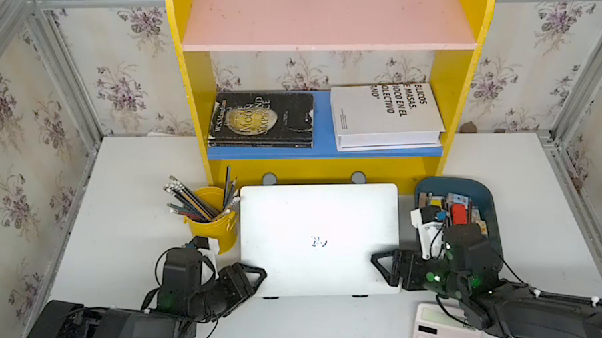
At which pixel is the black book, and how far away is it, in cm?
(285, 120), 103.6 cm
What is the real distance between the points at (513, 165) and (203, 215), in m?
0.74
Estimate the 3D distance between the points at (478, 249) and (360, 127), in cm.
37.6
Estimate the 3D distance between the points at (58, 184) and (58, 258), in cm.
16.8
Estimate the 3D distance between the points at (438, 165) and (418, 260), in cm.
29.6
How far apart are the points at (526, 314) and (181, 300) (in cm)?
48.8
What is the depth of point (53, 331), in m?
0.49
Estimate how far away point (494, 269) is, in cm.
73.1
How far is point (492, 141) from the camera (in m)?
1.25
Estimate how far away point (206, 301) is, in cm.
80.1
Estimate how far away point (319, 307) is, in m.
0.94
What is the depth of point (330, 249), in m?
0.93
